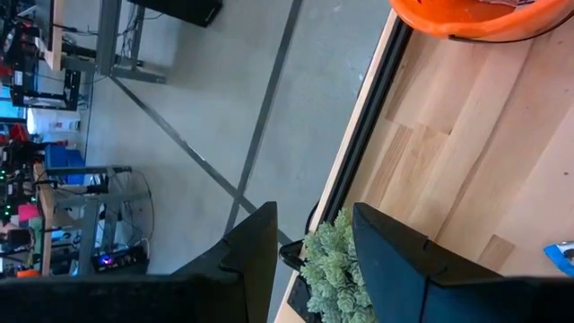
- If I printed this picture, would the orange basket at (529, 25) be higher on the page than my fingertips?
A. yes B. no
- A.
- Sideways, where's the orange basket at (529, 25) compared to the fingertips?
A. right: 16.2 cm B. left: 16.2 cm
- A.
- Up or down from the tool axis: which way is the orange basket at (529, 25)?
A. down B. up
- B.
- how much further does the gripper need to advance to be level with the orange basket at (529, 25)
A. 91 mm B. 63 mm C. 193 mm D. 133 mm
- D.
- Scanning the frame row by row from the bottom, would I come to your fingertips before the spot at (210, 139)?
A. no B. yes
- B.
